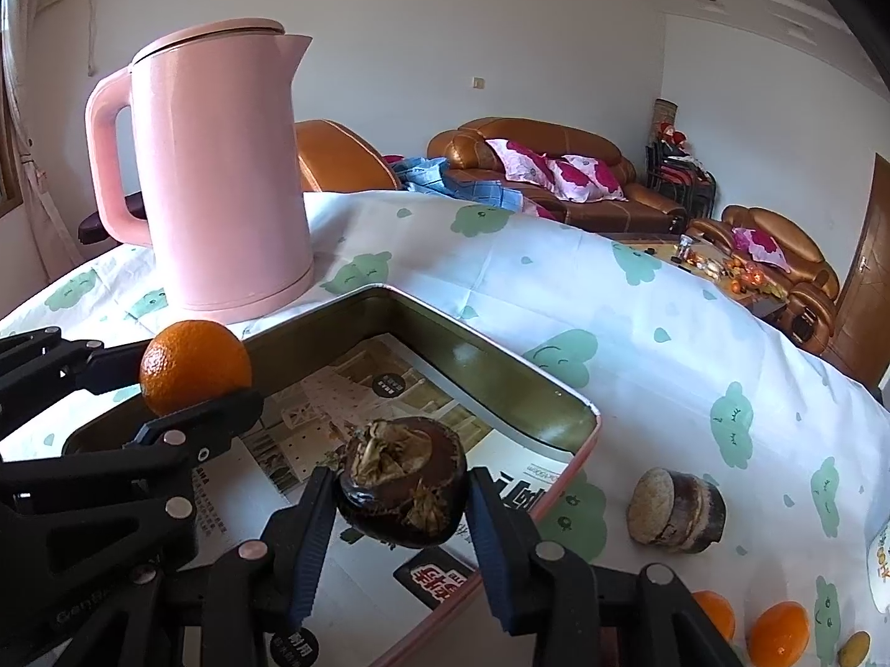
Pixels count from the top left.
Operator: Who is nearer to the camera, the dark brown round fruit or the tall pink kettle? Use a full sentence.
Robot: Of the two, the dark brown round fruit and the tall pink kettle, the one nearest the camera is the dark brown round fruit.
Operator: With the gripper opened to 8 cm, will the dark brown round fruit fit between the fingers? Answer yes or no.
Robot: yes
